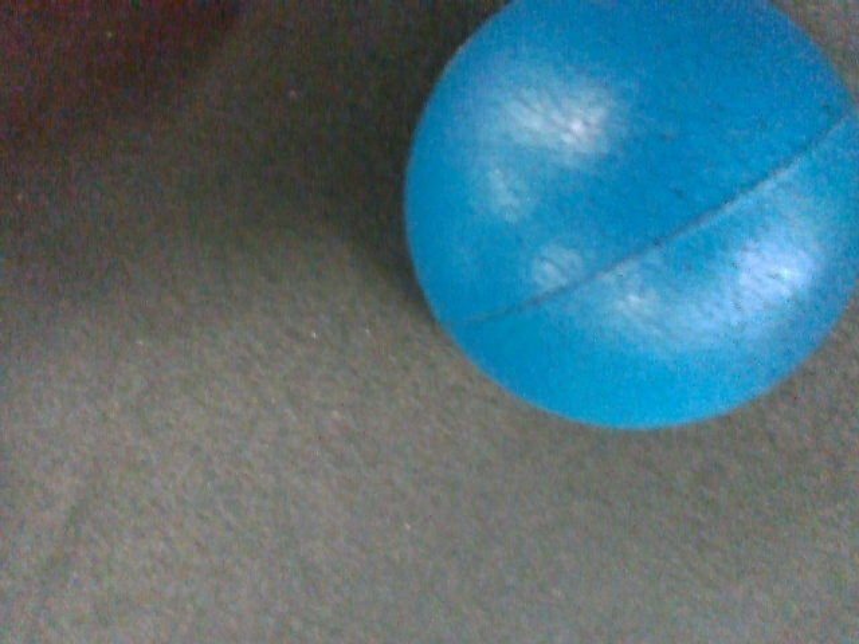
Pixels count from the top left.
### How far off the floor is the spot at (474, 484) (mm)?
Its height is 0 millimetres.

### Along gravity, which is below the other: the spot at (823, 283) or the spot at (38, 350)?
The spot at (38, 350) is lower.

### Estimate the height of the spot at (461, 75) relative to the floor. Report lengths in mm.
Its height is 48 millimetres.

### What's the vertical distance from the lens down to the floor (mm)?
It's 150 millimetres up.

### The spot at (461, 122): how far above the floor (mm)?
Its height is 51 millimetres.

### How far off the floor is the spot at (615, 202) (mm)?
It's 61 millimetres up.

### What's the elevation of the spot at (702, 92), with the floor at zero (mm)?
Its height is 61 millimetres.

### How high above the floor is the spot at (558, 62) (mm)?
It's 58 millimetres up.

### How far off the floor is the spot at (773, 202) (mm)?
It's 60 millimetres up.

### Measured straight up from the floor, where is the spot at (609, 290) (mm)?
It's 59 millimetres up.

